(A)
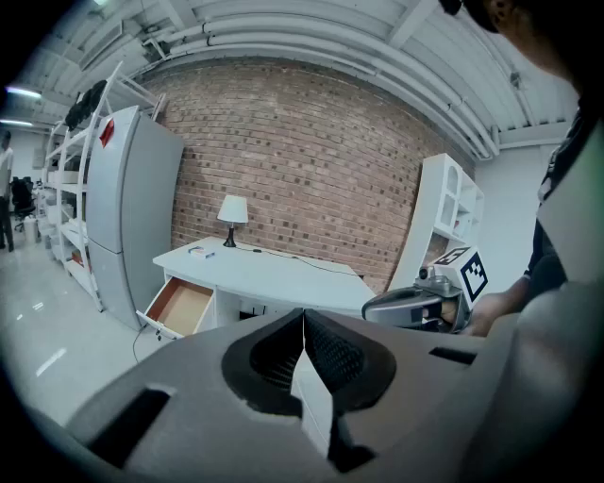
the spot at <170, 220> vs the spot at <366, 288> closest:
The spot at <366, 288>.
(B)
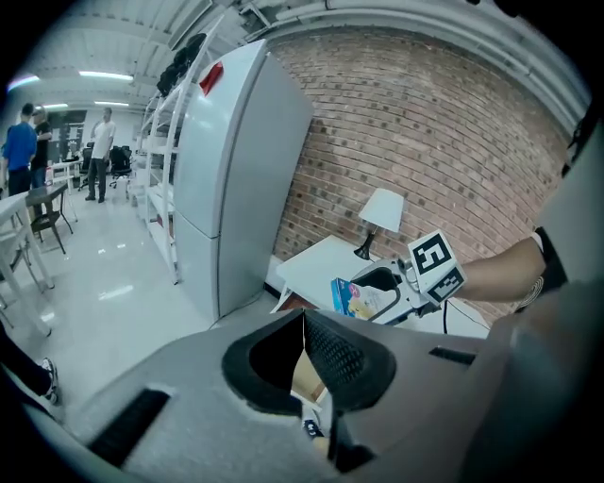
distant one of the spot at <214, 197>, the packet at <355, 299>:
The spot at <214, 197>.
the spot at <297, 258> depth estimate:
52.4 cm.
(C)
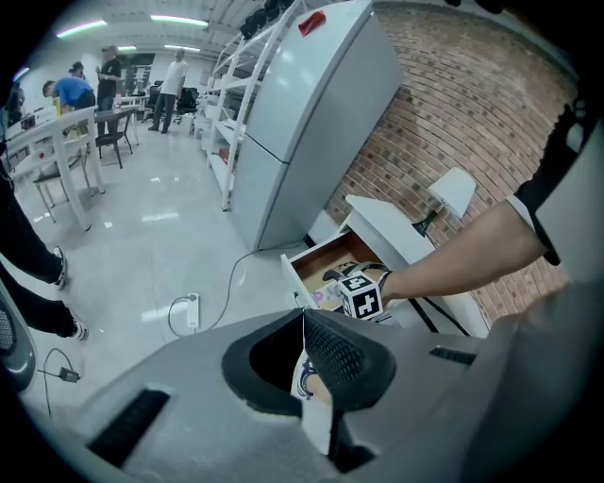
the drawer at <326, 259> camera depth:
55.7 cm.
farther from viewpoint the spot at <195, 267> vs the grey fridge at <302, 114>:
The spot at <195, 267>.
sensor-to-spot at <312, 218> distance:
116.0 cm.
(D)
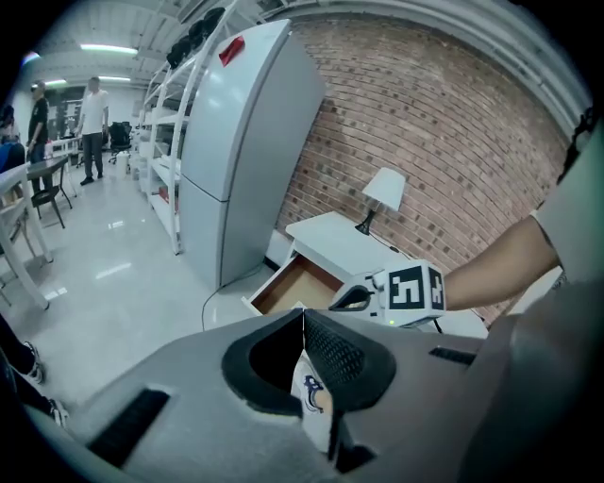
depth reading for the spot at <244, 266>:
107.6 cm.
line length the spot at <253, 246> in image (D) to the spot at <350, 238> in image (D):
71.8 cm.
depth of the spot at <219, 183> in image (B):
48.8 cm.
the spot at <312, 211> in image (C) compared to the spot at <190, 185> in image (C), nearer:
The spot at <312, 211> in image (C).
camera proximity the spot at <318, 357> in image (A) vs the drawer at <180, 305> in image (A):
The spot at <318, 357> in image (A).
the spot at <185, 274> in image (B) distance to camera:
83.4 cm.
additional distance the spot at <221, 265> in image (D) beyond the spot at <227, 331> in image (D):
75.4 cm.
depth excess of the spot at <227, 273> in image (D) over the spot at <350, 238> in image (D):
28.2 cm.
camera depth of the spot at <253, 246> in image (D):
105.0 cm.
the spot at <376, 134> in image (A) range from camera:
100.8 cm.
